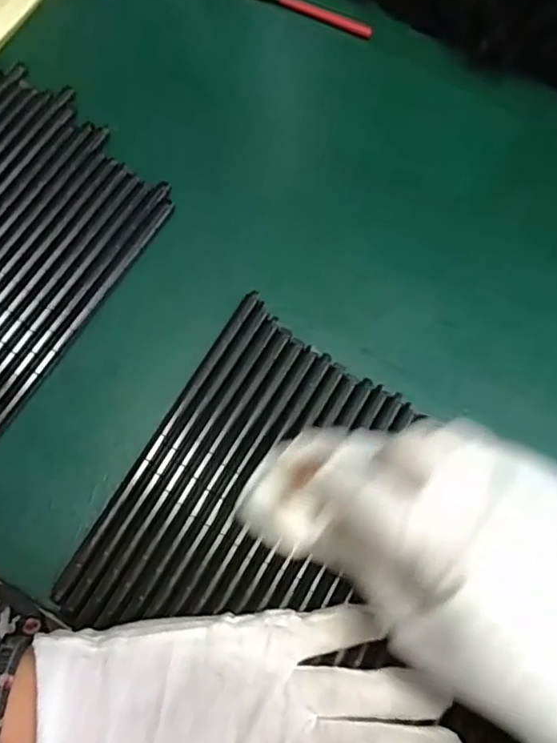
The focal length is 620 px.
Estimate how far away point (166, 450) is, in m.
0.292
